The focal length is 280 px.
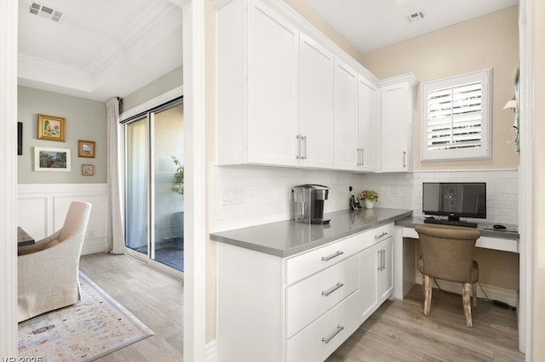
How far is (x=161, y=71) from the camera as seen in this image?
367cm

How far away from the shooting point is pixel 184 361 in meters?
1.86

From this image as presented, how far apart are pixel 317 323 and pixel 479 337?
4.93 ft

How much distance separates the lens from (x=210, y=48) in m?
1.94

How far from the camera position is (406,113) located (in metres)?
3.26

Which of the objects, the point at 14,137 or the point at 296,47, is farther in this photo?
the point at 296,47

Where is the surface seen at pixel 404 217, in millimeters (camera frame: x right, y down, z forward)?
(1502, 416, 3134)

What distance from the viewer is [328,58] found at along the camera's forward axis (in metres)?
2.48

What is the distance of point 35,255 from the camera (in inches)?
98.9

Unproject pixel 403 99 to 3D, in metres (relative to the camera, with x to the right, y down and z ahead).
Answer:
(1.54, -0.96, 3.27)

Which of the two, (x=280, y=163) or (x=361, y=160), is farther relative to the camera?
(x=361, y=160)

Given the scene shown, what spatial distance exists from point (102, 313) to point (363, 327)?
2.40m

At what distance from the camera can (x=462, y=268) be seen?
2337mm

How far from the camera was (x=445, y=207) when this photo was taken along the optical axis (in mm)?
2947

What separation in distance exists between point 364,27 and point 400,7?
0.45m

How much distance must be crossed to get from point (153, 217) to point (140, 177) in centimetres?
82

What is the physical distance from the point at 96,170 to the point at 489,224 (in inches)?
223

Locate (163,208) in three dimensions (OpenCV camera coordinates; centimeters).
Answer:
(-159, 41, 410)

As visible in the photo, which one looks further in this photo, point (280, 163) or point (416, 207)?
point (416, 207)

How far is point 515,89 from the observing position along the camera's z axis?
252cm

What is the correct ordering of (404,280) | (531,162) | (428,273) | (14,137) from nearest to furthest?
1. (531,162)
2. (14,137)
3. (428,273)
4. (404,280)

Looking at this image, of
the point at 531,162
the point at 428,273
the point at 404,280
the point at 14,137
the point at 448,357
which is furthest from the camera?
the point at 404,280

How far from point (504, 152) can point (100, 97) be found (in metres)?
5.74
